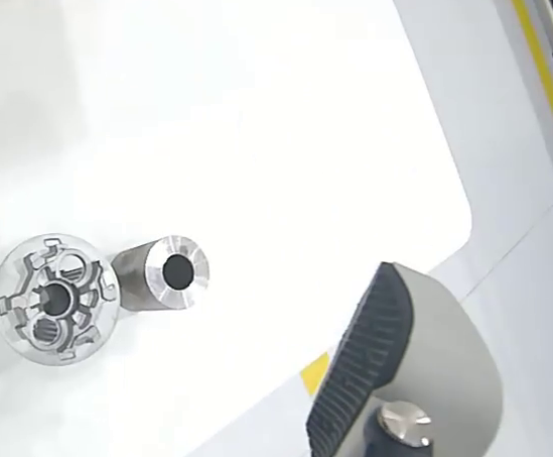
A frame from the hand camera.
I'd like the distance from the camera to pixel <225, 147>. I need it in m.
0.322
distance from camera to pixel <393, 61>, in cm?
44.7
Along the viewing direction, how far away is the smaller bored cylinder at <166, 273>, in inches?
9.4
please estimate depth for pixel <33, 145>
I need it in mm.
243
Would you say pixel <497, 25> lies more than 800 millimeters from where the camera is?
yes
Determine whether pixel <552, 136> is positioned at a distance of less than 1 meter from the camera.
no
